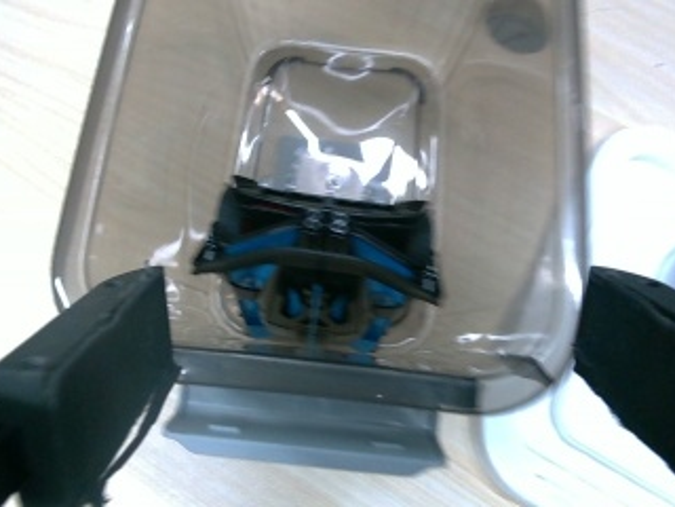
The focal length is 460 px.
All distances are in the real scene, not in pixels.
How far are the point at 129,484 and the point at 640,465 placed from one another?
0.275 metres

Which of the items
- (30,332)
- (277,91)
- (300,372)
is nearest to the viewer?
(300,372)

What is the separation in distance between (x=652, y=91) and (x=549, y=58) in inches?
2.85

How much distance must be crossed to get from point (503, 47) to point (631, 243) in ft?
0.505

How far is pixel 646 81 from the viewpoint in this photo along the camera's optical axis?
0.311m

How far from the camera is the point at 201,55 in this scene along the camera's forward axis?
0.300 m

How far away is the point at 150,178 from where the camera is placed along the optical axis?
0.279m

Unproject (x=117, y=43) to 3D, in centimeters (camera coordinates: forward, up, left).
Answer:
(15.4, 7.1, 7.5)

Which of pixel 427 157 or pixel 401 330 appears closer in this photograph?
pixel 401 330

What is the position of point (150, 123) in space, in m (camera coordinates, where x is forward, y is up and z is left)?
(0.287, 0.082, 0.118)

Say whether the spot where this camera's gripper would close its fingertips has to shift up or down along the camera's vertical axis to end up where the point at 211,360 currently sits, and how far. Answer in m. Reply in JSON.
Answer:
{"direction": "down", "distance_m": 0.024}

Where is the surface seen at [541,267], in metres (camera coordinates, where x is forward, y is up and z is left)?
(0.275, -0.008, -0.122)

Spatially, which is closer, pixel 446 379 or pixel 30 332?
pixel 446 379

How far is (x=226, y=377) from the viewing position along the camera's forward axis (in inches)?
5.16

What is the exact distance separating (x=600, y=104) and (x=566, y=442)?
0.216m

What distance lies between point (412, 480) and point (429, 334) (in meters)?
0.078

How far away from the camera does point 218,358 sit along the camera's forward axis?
0.429 feet

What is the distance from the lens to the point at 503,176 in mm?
289

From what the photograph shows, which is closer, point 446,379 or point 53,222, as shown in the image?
point 446,379

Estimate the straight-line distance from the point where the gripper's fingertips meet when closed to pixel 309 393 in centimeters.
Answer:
4.1

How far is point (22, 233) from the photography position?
0.268m

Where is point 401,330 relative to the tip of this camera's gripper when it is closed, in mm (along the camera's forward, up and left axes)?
(150, -37, -29)

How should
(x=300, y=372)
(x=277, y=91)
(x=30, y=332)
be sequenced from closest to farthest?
(x=300, y=372)
(x=30, y=332)
(x=277, y=91)

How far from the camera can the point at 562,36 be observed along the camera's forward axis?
318 mm

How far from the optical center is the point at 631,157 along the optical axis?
0.287 m

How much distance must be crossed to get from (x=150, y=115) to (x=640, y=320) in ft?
0.947

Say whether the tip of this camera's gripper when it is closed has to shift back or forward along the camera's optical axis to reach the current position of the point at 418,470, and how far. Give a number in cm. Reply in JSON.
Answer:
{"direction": "forward", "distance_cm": 3.0}
